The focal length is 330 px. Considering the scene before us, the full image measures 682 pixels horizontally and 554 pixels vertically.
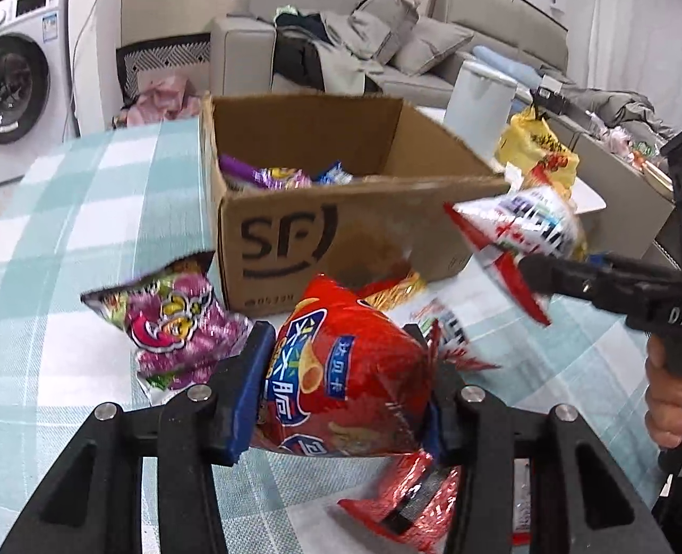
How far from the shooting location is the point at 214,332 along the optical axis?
187 millimetres

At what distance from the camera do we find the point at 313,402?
0.287 ft

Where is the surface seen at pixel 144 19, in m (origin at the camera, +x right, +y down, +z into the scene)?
(-1.100, -1.390, 1.133)

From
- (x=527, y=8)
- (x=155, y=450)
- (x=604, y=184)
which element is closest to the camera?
(x=155, y=450)

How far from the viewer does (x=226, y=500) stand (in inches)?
5.53

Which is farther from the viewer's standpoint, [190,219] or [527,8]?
[527,8]

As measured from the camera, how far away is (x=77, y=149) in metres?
0.349

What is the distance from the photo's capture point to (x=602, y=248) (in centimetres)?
89.1

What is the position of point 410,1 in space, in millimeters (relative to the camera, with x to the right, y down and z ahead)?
(363, -1362, 1177)

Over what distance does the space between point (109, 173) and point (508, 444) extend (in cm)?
45.2

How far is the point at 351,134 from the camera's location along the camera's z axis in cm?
31.1

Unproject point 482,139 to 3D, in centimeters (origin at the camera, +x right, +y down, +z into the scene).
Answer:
(33.6, -31.6, 66.8)

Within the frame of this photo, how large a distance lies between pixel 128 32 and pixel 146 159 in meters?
1.703

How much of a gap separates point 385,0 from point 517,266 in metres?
1.770

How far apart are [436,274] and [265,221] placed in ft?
0.531

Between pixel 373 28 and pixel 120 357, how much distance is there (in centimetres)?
165.3

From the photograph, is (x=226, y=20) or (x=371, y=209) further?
(x=226, y=20)

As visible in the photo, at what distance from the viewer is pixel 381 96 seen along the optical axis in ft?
0.969

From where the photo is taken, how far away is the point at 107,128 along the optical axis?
1104 mm

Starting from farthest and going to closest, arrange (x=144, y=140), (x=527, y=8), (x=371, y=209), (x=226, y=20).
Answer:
(x=527, y=8) > (x=226, y=20) > (x=144, y=140) > (x=371, y=209)

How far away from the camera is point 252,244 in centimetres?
17.6

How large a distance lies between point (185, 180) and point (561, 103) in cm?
141.6

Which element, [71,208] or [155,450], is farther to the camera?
[71,208]
